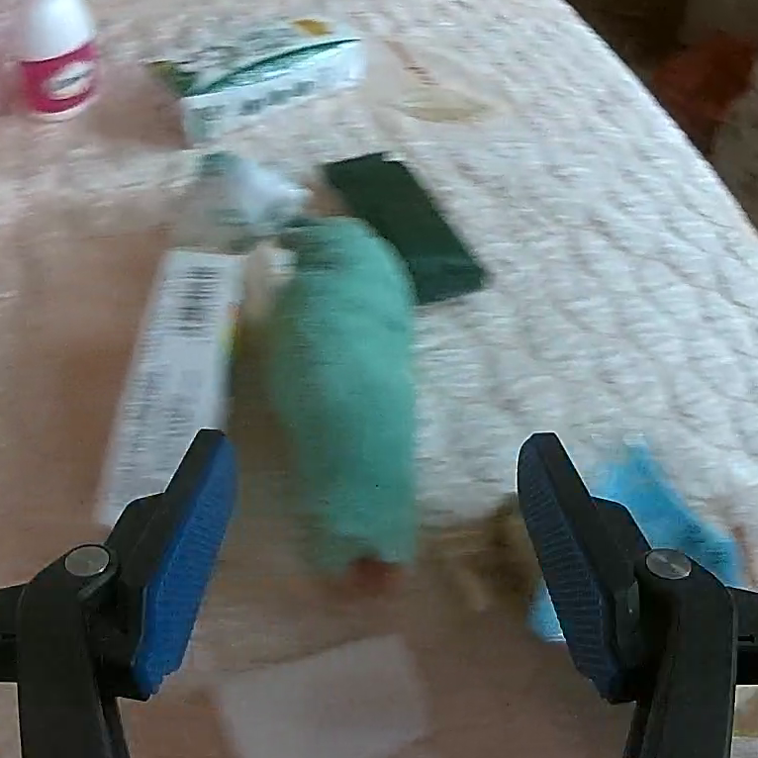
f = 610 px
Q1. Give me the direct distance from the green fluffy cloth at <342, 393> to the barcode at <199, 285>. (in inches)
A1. 2.4 inches

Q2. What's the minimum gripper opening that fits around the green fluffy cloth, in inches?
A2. About 1.9 inches.

